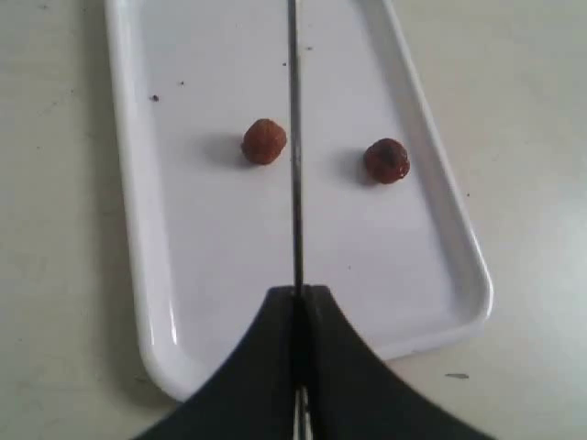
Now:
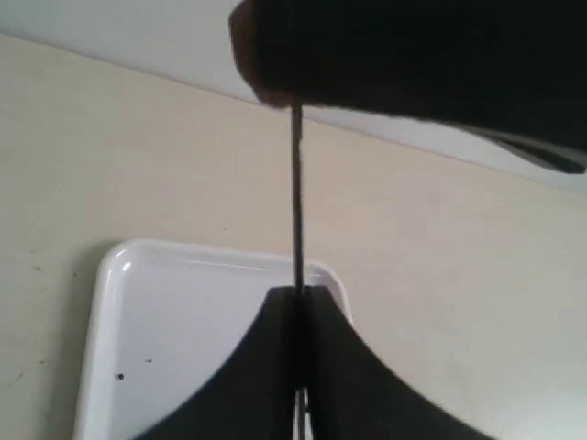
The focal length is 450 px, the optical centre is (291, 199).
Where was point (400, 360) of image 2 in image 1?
[460, 72]
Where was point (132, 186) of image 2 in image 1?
out of view
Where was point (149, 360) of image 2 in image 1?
[182, 83]
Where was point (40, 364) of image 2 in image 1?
[71, 92]
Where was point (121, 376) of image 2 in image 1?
[155, 98]
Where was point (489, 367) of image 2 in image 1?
[567, 73]
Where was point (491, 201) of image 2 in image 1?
out of view
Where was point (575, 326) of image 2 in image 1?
out of view
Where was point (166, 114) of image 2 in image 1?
out of view
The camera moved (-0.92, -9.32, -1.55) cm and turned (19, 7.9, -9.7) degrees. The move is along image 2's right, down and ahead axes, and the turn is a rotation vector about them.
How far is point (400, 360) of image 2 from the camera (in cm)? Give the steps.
In image 1: (460, 72)
Lens distortion: small
With the camera's turn undone = (460, 72) rotated by (-19, -7.9, 9.7) degrees = (394, 249)
Parallax in y = 249 − 360 = -111 px
Pixels from centre = 249 − 199 = 50 px
Depth = (focal length × move down − pixels from centre × move ahead) ÷ parallax = (450 × (-9.32) − 50 × (-1.55)) ÷ (-111) = (-4194 − (-77.5)) ÷ (-111) = -4116.5 ÷ (-111) = 37.1 cm
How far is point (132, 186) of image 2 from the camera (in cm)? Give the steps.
In image 1: out of view, so can't triangulate
Depth ≈ 36.1 cm
